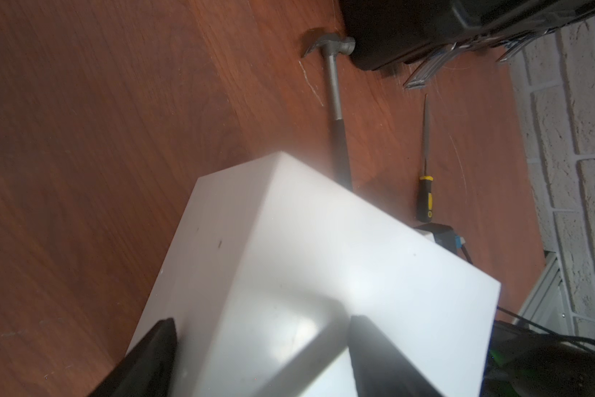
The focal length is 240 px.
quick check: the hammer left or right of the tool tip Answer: right
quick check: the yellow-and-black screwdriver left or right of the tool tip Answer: right
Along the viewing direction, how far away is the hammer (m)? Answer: 0.259 meters
